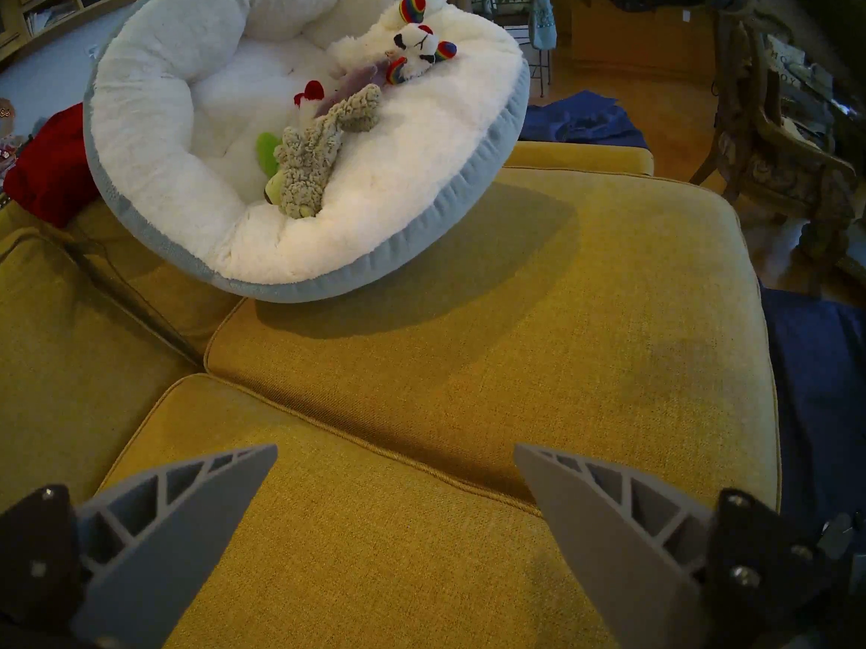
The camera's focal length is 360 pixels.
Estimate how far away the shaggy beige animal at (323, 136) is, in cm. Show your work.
Real size ≈ 12.3 cm
Edge pixels: (278, 206), (350, 96)
Size in pixels = √((350 - 278)² + (206 - 96)²) = 131 px
Depth = focal length · real size / size in pixels = 360 · 12.3 / 131 = 33.8 cm
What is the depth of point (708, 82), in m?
2.593
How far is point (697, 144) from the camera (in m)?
2.018
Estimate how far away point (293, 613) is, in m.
0.249
